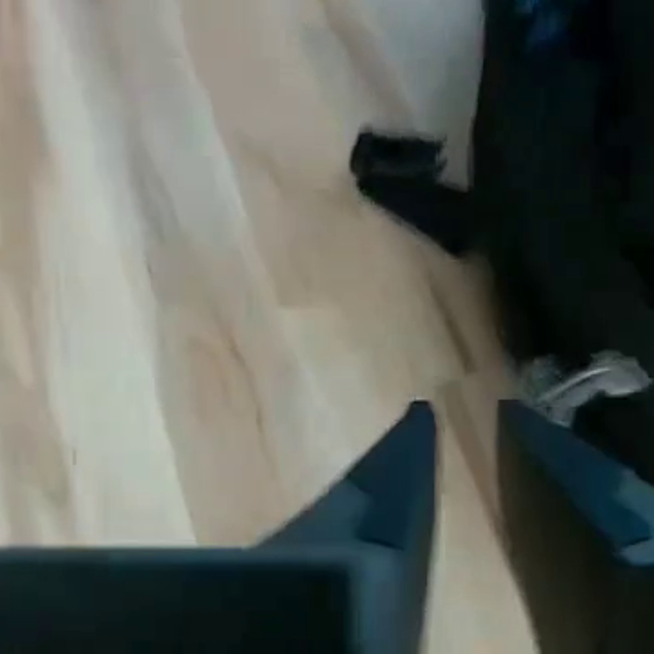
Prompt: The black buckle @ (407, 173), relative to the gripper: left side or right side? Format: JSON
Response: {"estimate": "left"}

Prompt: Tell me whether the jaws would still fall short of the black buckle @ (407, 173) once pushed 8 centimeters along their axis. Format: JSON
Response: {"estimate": true}

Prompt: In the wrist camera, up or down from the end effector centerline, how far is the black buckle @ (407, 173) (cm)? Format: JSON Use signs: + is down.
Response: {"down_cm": -2.9}

